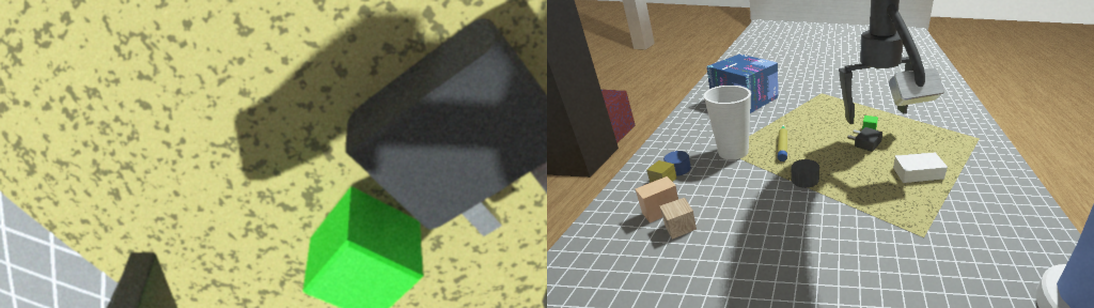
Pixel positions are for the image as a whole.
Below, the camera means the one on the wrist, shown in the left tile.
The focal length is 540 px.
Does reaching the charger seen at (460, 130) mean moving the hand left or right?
right
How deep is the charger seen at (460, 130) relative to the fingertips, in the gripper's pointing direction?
The charger seen at (460, 130) is 1.7 centimeters ahead.
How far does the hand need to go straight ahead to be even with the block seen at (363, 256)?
It's 1.4 centimeters.
